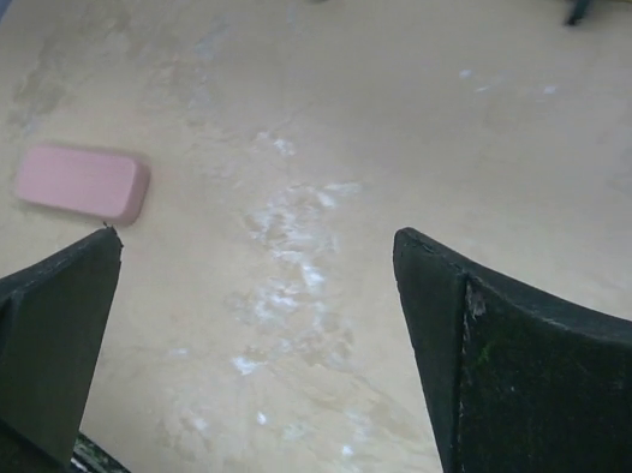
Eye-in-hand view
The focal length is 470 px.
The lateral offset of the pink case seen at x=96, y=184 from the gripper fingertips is 6.9 in left.
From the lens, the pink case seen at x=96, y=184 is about 20.6 in away.
